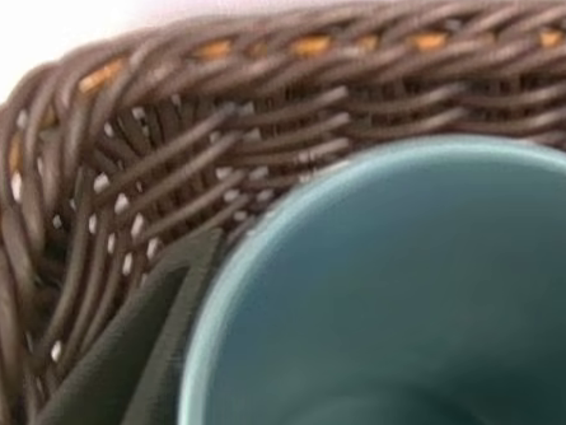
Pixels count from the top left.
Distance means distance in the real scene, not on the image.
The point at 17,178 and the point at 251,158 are 4.2 cm apart.
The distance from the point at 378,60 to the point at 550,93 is 3.2 cm.
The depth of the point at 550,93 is 14.8 cm.
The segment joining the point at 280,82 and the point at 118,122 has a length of 2.9 cm.
